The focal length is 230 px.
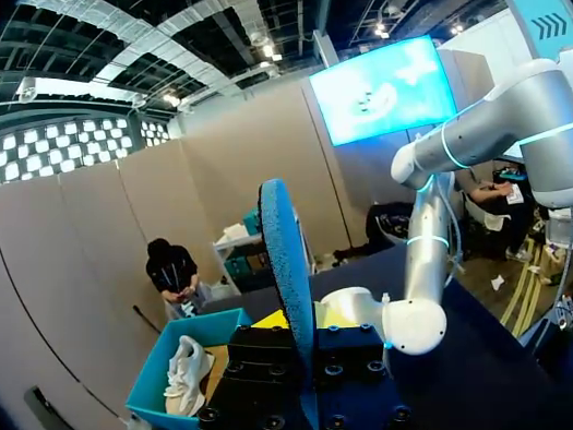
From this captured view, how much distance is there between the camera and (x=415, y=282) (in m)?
0.391

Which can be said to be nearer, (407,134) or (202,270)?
(407,134)

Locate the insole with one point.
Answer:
[288,264]

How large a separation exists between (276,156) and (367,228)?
1.084 metres

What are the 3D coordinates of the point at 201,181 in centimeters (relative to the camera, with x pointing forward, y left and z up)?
(245.2, 95.8, 36.9)

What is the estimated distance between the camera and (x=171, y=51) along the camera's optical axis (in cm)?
350.3

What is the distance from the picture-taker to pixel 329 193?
217.6 cm

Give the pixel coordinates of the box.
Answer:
(154,395)

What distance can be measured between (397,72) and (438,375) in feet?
5.507

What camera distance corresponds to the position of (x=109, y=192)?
172.7 centimetres

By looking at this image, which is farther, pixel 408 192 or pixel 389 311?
pixel 408 192

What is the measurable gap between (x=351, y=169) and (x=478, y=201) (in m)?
1.175

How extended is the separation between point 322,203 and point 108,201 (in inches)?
82.88

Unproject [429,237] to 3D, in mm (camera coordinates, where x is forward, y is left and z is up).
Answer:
(417, -299, -48)

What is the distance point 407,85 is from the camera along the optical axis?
1.249 meters

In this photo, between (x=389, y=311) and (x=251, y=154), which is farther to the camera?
(x=251, y=154)

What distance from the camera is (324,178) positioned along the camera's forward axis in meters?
2.136

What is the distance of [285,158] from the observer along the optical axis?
7.089 feet

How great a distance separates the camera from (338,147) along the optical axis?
2.002 metres
